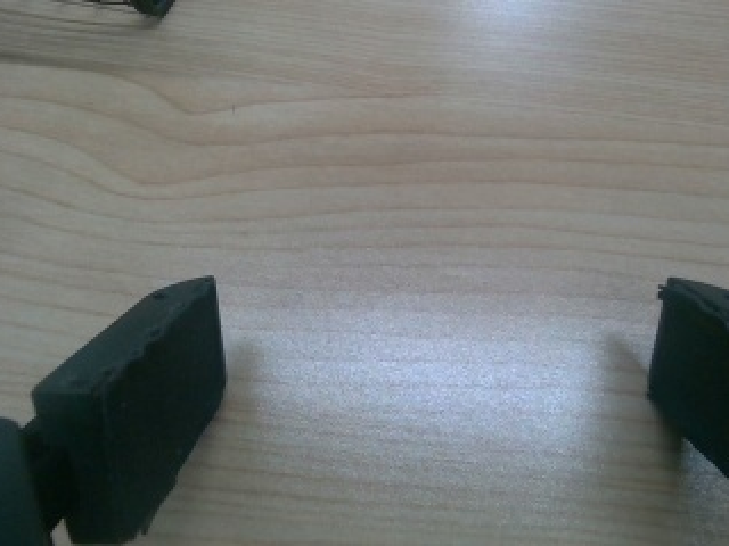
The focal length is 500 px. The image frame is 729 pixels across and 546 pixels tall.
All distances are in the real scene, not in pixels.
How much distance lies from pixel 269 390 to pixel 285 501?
0.022 meters

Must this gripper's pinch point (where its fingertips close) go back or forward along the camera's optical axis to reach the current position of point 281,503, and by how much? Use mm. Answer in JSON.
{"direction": "back", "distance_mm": 19}

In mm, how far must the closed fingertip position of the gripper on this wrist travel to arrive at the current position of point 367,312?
15

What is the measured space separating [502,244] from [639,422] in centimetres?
4.7

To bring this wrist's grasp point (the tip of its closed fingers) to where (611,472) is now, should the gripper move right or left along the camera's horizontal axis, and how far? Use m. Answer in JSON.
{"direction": "right", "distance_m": 0.032}

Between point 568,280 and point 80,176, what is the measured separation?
12.4 cm

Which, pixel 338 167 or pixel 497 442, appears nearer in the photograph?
pixel 497 442

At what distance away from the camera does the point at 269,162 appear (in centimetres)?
13.1

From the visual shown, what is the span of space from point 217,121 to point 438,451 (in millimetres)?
103

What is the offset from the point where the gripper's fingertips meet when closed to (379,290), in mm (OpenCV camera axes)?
(-12, -3, 0)

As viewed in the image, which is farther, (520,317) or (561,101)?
(561,101)

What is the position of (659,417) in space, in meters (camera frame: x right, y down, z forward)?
(0.059, 0.029, 0.096)

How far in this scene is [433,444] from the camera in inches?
3.77

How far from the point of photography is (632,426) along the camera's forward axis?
95mm

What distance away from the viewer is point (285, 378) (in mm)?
104

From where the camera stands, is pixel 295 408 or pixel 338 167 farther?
pixel 338 167

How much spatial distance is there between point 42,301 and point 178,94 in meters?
0.067

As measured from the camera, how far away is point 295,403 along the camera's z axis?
3.97 inches

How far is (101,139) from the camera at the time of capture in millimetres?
137

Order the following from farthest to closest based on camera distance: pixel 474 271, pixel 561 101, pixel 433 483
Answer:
pixel 561 101, pixel 474 271, pixel 433 483

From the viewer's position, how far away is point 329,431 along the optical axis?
9.8cm

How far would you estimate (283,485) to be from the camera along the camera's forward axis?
9.4 centimetres

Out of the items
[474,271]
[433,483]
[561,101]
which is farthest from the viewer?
[561,101]

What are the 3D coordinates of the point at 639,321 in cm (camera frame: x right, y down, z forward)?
(6.0, 1.1, 10.5)

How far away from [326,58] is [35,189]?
3.39 inches

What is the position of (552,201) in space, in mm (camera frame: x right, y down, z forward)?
(47, -18, 121)

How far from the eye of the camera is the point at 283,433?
9.8 cm
